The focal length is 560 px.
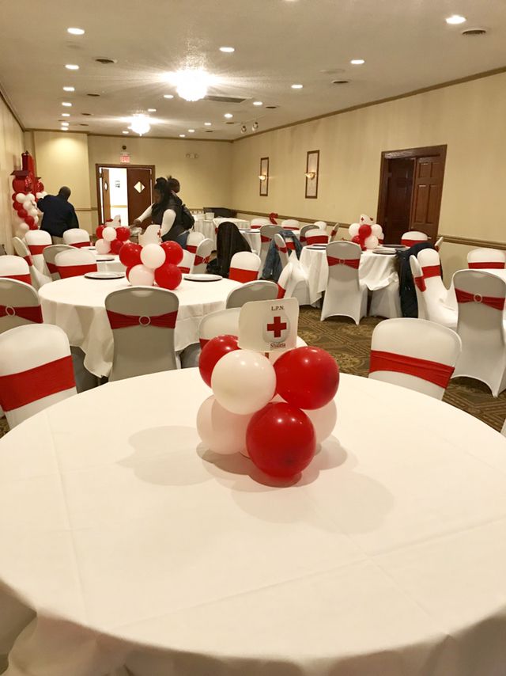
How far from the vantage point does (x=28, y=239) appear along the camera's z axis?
698 centimetres

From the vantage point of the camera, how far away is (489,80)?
7367mm

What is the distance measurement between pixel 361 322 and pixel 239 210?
36.0 ft

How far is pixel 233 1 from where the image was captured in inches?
195

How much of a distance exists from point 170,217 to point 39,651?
6003 millimetres

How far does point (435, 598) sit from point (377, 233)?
23.0 ft

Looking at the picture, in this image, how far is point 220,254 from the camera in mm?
8438

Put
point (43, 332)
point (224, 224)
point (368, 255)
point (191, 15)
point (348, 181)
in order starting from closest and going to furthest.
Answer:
1. point (43, 332)
2. point (191, 15)
3. point (368, 255)
4. point (224, 224)
5. point (348, 181)

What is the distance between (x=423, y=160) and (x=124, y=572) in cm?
900

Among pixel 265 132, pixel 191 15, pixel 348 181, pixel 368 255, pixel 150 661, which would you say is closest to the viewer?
pixel 150 661

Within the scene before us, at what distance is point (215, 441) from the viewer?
148 centimetres

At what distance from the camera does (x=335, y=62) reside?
7051 millimetres

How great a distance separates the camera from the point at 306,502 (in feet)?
4.41

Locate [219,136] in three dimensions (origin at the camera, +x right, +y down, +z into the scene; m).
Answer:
(-0.98, -5.86, 16.28)

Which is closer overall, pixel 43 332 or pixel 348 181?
pixel 43 332

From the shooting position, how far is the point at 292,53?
6.64 meters

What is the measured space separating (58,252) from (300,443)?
4.90 meters

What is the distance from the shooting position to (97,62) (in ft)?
24.2

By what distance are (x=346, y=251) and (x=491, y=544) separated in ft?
18.1

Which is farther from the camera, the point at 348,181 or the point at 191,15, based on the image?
the point at 348,181

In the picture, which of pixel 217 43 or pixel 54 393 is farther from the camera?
pixel 217 43

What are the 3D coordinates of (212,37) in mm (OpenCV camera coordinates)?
(-440, -3244, 6047)

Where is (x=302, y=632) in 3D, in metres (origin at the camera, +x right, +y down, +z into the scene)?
(0.08, 0.51, 0.96)
